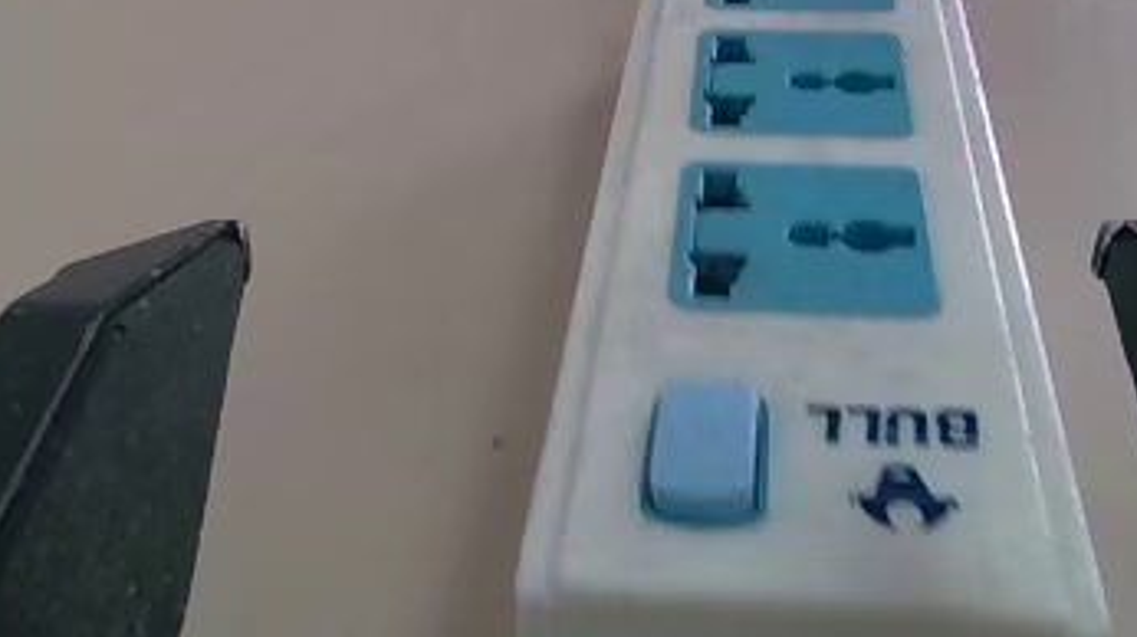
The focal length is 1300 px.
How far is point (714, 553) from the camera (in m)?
0.12
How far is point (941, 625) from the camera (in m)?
0.12
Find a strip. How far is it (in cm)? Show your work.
Location: (829, 329)
Endpoints: (553, 406), (1039, 341)
Size in the image = √((1039 − 553)² + (406 − 341)²) = 490 px
Physical size ≈ 5.4 cm
Depth = focal length × physical size ÷ size in the image = 1300 × 5.4 ÷ 490 = 14.3 cm
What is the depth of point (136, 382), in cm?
7.8
